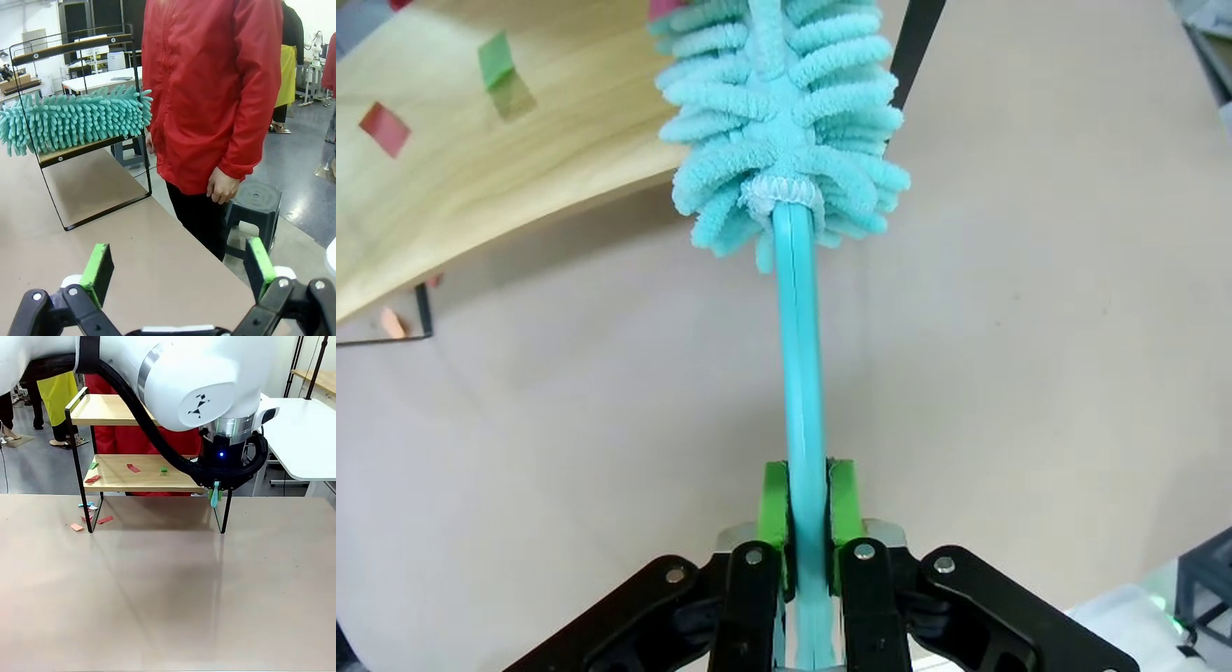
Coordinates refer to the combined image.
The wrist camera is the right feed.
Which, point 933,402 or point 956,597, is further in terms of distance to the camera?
point 933,402

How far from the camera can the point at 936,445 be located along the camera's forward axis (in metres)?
0.374

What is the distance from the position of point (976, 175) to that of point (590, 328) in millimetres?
324

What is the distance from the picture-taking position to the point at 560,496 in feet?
1.275

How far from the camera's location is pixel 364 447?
39.7 centimetres

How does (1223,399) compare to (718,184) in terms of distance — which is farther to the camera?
(1223,399)

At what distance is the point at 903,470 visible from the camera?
37.6 cm

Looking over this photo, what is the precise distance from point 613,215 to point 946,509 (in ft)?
1.150

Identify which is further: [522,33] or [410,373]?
[410,373]

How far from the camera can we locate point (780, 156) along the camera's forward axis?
11.6 cm

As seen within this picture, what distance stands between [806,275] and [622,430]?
308mm

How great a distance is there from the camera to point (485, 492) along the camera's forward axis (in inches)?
15.43

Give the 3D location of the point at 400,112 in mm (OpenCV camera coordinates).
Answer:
(-231, -138, 212)

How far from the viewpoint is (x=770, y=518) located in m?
0.120

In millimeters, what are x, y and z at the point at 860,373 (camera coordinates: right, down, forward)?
(51, 20, 373)

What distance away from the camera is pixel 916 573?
0.332ft

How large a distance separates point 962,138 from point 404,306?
0.517 metres

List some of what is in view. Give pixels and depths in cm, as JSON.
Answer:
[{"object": "teal fluffy duster", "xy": [784, 127], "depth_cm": 11.6}]
